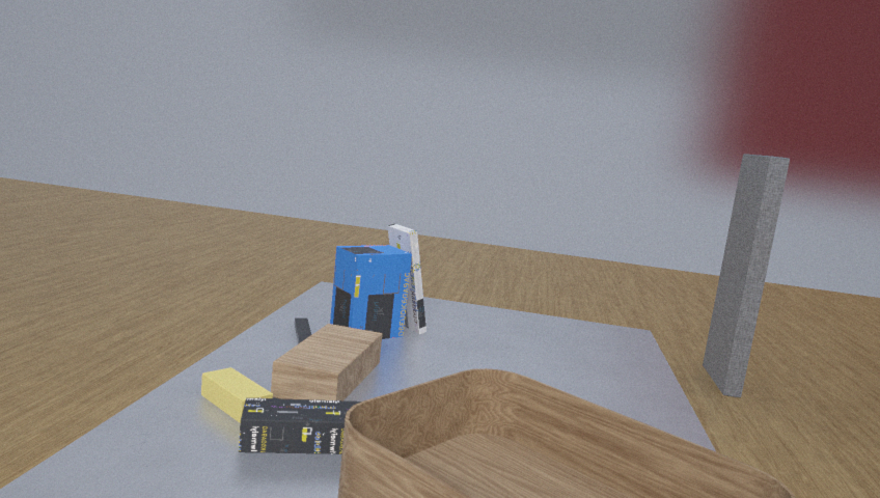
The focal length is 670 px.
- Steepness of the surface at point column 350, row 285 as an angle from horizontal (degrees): 89
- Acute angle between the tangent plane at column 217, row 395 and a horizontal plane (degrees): 90
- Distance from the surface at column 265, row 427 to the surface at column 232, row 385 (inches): 3
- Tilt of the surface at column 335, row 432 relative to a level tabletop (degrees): 90
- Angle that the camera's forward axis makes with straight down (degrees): 80
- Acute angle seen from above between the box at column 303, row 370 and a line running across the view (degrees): 78
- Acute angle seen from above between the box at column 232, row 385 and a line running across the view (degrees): 44
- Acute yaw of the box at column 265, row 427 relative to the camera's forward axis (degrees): 79
